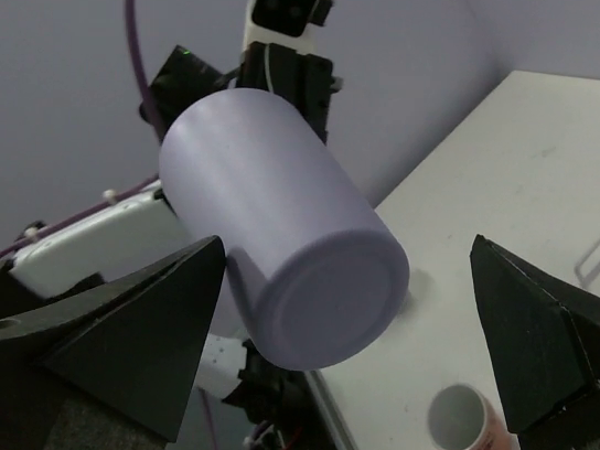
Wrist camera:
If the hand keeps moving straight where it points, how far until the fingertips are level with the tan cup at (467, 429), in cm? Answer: 2.2 centimetres
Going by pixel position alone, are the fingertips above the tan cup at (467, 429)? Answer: Yes
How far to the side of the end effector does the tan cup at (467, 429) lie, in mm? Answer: Right by 120 millimetres
